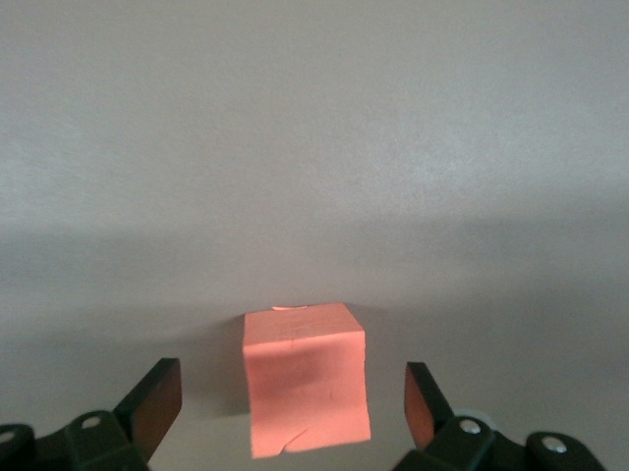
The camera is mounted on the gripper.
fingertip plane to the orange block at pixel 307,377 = 2.0 centimeters
